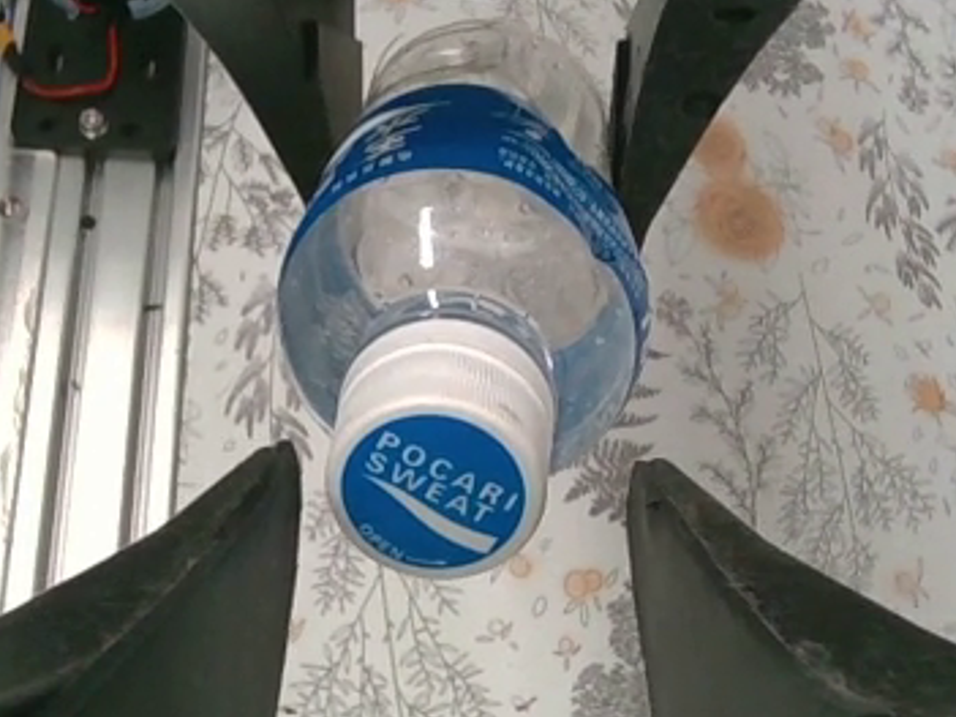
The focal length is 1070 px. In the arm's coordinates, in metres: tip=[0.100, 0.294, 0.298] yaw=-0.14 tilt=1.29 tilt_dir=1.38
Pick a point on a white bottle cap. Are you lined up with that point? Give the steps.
White bottle cap: at (437, 462)
Going straight down, the gripper lands at: (464, 479)
Offset right in the image ~ -0.006 m
Offset up in the image ~ -0.002 m
Image right, in the arm's axes = (cos(yaw), sin(yaw)) = (cos(-0.14), sin(-0.14)) = (0.990, -0.140)
Image up, in the arm's axes = (-sin(yaw), cos(yaw)) = (0.140, 0.990)
Move = offset right * image right + offset up * image up = -0.006 * (0.990, -0.140) + (-0.002) * (0.140, 0.990) = (-0.006, -0.001) m
Goal = tip + move = (0.100, 0.294) + (-0.006, -0.001) = (0.094, 0.293) m
Distance to move = sqrt((-0.006)**2 + (-0.001)**2) = 0.006 m
Lined up (within 0.02 m)? 0.006 < 0.02, so yes
